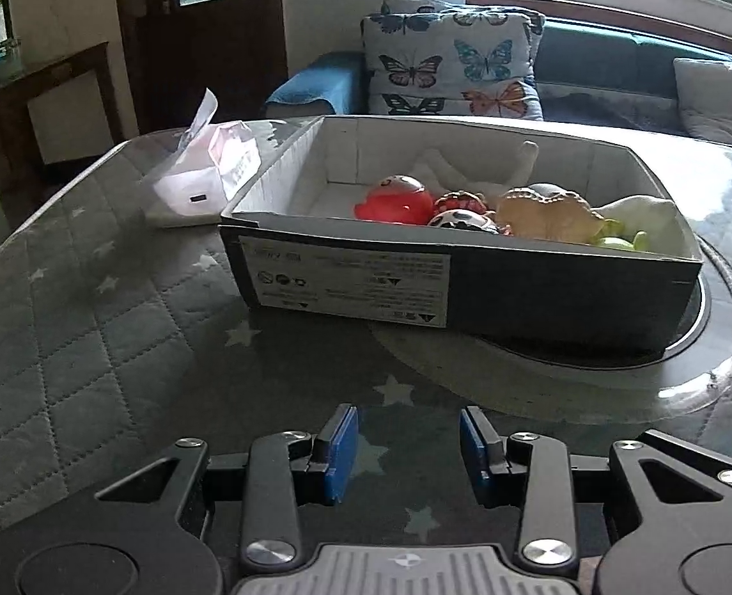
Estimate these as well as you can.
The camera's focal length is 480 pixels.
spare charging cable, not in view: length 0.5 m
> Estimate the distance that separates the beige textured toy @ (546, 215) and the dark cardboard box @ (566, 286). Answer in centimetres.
6.6 centimeters.
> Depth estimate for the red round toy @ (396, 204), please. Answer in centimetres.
32.2 centimeters.
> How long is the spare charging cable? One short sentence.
The spare charging cable is 0.5 m long.
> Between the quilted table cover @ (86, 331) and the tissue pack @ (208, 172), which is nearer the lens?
The quilted table cover.
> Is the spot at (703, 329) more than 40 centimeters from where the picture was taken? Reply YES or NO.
NO.
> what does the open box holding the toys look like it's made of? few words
Cardboard
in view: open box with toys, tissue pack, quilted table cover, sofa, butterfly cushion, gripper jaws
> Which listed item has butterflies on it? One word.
Cushion
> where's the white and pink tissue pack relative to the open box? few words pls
Next to it, on the left
